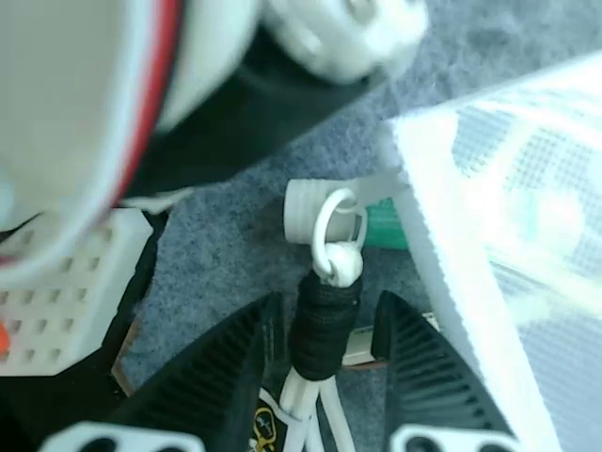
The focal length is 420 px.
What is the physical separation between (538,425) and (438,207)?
50 mm

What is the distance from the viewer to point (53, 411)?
15.3cm

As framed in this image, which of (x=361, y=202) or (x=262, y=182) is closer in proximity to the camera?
(x=361, y=202)

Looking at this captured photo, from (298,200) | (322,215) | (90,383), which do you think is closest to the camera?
(322,215)

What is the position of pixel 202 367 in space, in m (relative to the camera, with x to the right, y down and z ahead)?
(-0.024, 0.031, 0.092)

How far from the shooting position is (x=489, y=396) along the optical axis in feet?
0.270

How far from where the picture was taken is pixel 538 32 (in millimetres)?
127

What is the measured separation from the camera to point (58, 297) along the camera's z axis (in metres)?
0.133

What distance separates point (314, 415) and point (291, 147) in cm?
8.7

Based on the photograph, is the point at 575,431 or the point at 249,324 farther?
the point at 575,431

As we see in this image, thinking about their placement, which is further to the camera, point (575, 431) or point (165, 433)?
point (575, 431)

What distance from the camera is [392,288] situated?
0.137m

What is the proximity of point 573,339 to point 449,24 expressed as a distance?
0.338ft

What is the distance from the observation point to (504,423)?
0.075m

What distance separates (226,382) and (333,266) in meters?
0.037

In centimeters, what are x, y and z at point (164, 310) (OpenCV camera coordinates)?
(-5.1, 2.9, 14.6)

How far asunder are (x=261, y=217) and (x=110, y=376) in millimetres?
78

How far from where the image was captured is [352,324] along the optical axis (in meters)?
0.115

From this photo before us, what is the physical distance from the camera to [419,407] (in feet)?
0.263

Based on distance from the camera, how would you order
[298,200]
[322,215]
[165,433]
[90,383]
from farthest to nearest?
[90,383]
[298,200]
[322,215]
[165,433]

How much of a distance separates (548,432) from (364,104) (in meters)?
0.099

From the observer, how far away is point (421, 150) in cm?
8.8

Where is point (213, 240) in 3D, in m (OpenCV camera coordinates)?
(-0.033, 0.005, 0.142)
